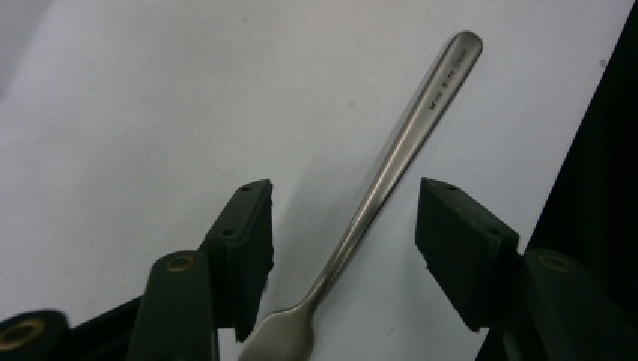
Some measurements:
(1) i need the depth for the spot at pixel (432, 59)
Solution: I'd say 13.6 cm.
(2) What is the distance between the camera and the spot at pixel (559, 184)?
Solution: That's 14.9 cm.
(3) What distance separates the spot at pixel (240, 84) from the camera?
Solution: I'd estimate 13.3 cm.
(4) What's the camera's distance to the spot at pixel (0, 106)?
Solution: Somewhere near 13.0 cm.
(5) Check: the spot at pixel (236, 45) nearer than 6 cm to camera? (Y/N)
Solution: N
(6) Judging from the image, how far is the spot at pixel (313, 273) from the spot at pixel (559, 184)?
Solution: About 11.9 cm apart.
